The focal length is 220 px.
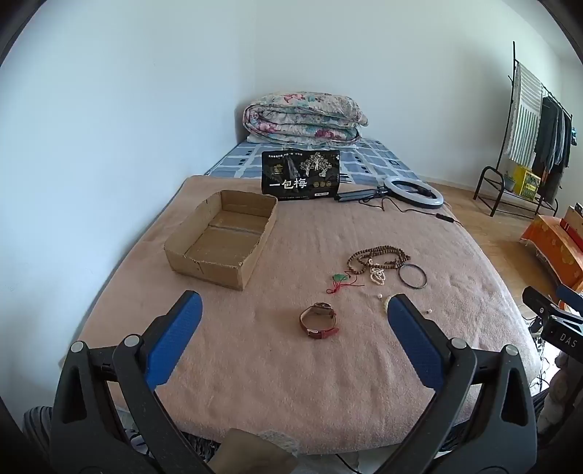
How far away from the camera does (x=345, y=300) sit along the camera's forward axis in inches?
14.99

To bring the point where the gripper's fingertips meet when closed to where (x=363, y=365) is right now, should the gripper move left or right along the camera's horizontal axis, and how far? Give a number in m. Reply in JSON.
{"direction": "right", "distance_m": 0.106}

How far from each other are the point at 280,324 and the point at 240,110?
1327 mm

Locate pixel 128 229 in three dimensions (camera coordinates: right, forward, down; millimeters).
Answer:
(-413, 461, -1)

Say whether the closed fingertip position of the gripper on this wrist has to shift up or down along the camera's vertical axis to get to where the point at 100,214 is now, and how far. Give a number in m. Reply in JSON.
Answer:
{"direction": "up", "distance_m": 0.067}

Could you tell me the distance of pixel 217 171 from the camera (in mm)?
887

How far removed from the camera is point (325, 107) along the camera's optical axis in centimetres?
114.8

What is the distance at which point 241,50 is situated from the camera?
41.73 inches

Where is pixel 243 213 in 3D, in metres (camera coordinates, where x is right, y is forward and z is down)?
(-0.130, 0.594, -0.044)

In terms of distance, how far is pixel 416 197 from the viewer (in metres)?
0.69

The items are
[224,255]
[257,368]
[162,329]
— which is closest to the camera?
[162,329]

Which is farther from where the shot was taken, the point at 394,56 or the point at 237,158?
the point at 394,56

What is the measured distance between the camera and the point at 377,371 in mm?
267

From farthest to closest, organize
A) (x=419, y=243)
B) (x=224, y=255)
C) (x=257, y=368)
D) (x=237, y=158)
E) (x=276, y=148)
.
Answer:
(x=276, y=148)
(x=237, y=158)
(x=419, y=243)
(x=224, y=255)
(x=257, y=368)

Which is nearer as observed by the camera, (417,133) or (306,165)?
(306,165)

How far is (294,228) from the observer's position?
55.9 centimetres

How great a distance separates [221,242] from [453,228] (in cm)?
69.7

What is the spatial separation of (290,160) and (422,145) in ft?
5.55

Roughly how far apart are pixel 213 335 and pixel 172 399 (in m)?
0.13

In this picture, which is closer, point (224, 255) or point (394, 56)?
point (224, 255)

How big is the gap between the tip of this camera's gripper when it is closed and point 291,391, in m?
0.22

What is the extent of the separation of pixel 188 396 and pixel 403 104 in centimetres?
211.2

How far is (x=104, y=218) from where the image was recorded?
0.37 metres

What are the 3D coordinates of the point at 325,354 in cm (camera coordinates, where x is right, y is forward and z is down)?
(5.0, 29.6, 18.7)

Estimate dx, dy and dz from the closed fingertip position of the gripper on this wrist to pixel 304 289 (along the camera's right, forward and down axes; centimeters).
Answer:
(2.3, 27.2, 7.4)

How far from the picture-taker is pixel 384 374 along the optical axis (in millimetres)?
261

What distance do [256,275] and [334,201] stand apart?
374 millimetres
